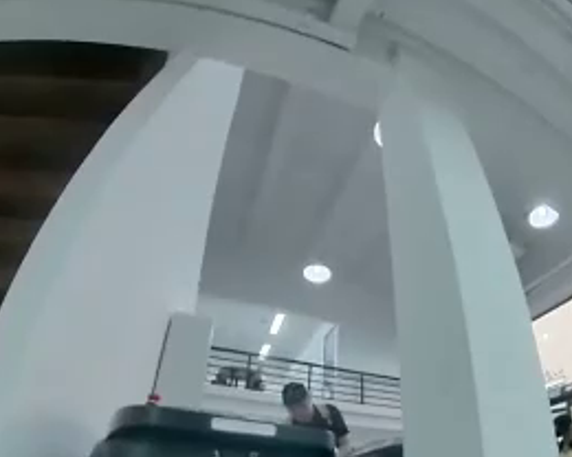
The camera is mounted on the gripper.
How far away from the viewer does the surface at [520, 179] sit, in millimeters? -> Close to 1577 mm.
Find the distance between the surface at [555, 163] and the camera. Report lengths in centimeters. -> Estimated at 156.7 cm.
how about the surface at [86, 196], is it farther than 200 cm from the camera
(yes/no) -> no
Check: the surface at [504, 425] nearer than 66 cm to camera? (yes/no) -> yes
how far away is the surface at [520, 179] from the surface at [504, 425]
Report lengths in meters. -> I get 1.595 m.
